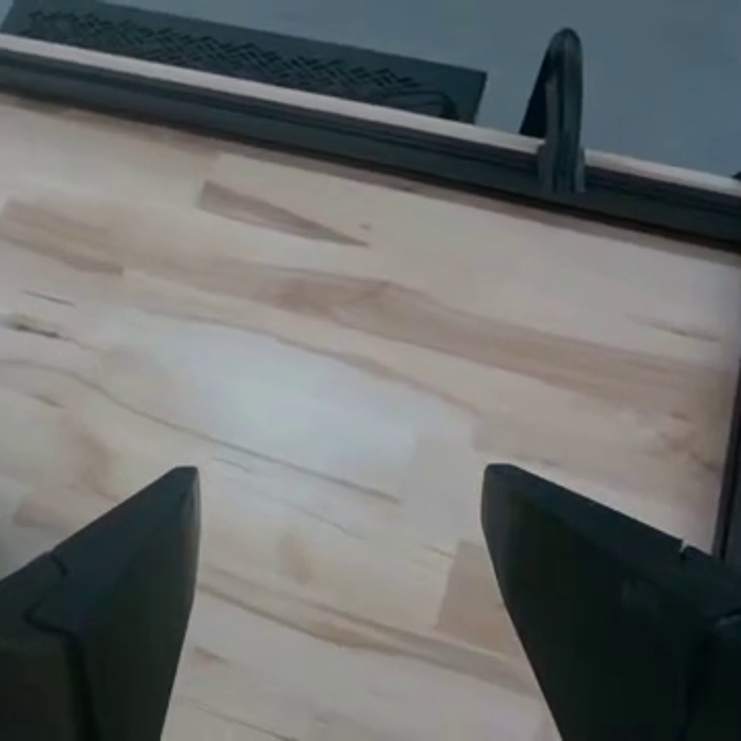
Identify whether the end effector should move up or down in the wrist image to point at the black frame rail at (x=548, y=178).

Up.

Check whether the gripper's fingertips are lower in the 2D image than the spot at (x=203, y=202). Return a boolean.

True.

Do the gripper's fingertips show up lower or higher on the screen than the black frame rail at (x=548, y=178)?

Lower.

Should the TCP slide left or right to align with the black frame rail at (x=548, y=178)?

Right.

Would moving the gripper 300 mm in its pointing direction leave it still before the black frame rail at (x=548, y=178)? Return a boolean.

False

